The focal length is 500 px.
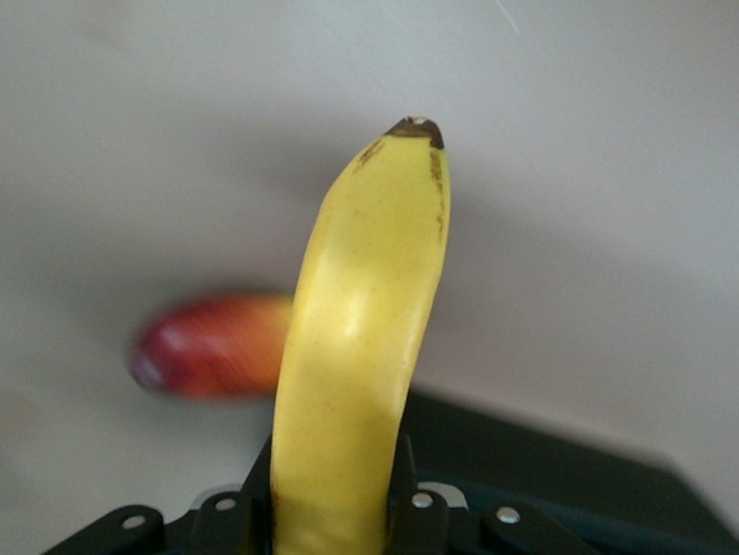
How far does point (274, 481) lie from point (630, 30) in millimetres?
295

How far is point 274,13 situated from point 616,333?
0.30 metres

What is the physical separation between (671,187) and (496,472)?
206mm

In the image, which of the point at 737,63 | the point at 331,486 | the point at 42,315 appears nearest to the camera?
the point at 331,486

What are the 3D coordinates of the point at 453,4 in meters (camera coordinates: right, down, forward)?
(0.046, -0.150, 0.270)

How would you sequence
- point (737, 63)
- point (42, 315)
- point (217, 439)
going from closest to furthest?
point (737, 63) → point (42, 315) → point (217, 439)

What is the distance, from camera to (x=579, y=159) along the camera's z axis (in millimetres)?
299

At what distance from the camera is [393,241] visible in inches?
4.52

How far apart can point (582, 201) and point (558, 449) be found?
174 millimetres

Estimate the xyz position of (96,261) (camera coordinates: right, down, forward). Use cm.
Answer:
(-18.0, -1.1, 32.5)

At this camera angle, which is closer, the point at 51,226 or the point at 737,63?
the point at 737,63

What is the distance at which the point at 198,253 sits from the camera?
0.32m

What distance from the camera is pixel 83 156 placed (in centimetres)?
30.0

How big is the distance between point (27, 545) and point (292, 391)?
45.0cm

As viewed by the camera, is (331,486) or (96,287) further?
(96,287)

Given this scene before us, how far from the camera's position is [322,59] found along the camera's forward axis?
280 mm

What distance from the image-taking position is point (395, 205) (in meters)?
0.12

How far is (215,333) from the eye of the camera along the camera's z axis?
11.34 inches

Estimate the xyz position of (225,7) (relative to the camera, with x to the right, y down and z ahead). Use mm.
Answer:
(-79, -149, 270)

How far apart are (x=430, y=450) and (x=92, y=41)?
0.31m

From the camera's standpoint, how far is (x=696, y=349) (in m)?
0.34

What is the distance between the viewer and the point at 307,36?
0.905 ft

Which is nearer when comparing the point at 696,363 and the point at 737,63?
the point at 737,63
